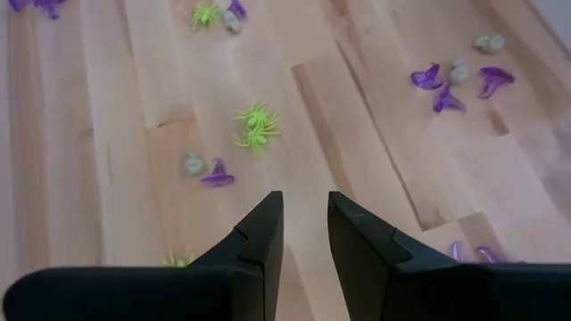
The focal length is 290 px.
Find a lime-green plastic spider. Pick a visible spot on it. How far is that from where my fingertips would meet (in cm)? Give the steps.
Where the fingertips would meet: pixel (311, 207), depth ≈ 10.9 cm
Lime-green plastic spider: pixel (207, 19), depth ≈ 26.5 cm
Forward = object depth − fingertip depth = 26.5 − 10.9 = 15.6 cm
Right of the fingertips ≈ -8.1 cm
Down from the fingertips ≈ -14.6 cm
Total distance = √(forward² + right² + down²) = √(15.6² + (-8.1)² + (-14.6)²) = 22.9 cm
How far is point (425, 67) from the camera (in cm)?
22.8
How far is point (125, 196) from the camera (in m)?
0.225
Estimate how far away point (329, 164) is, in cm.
21.4
